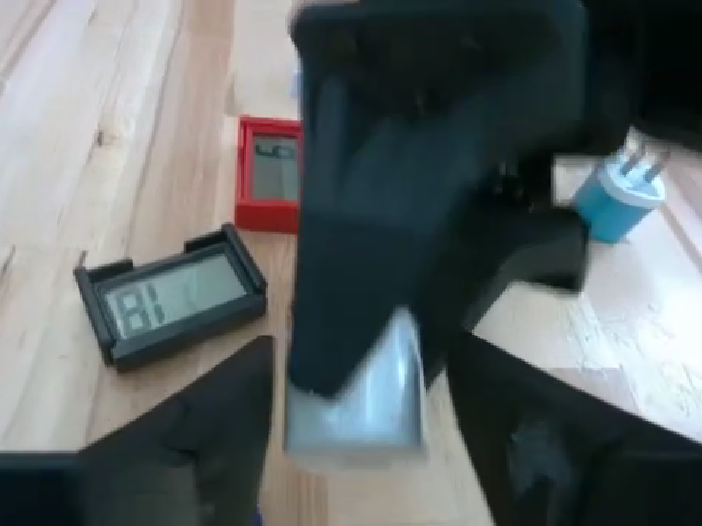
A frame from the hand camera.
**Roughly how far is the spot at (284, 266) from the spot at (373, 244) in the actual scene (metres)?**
That's roughly 0.118 m.

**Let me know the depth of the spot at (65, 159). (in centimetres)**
The depth is 21.2 cm.

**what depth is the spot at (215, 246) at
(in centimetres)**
About 18.7 cm.

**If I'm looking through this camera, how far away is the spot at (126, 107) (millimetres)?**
Looks like 243 mm.

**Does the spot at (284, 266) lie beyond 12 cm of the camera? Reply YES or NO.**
YES

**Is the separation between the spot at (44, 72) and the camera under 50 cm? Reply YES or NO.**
YES

